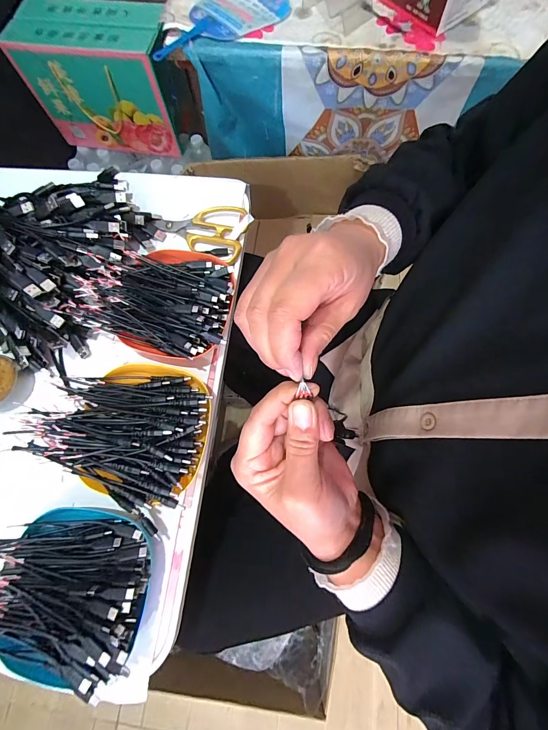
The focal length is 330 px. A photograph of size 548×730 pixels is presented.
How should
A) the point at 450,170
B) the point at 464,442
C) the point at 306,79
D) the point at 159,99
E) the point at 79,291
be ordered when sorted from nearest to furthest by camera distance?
the point at 464,442 < the point at 450,170 < the point at 79,291 < the point at 306,79 < the point at 159,99

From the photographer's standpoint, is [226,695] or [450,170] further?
[226,695]

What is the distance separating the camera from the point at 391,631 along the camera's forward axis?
9.46 inches

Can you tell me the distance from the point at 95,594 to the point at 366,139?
814mm

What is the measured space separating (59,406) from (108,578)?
172 millimetres

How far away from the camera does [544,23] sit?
48.7 centimetres

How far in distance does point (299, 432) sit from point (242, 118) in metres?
0.69

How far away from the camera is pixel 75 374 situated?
40.4 centimetres

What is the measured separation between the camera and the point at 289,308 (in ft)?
0.57

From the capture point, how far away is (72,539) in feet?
1.09

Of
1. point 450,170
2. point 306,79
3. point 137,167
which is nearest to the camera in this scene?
point 450,170

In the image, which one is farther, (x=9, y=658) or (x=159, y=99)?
(x=159, y=99)

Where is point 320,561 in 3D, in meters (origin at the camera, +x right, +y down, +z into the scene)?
(0.033, 0.137, 0.237)

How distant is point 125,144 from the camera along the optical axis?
81.2 centimetres

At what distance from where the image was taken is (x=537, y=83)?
0.21 meters

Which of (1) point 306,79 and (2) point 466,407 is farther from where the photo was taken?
(1) point 306,79

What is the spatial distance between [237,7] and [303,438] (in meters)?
0.71

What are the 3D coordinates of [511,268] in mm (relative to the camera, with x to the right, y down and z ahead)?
(144, -59, 194)

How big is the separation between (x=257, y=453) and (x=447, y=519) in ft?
0.42

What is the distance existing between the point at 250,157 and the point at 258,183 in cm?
5.7

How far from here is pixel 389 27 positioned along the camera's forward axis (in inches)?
19.63

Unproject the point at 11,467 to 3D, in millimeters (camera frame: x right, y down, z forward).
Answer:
(-306, 117, 388)

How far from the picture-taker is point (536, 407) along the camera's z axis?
18.1cm
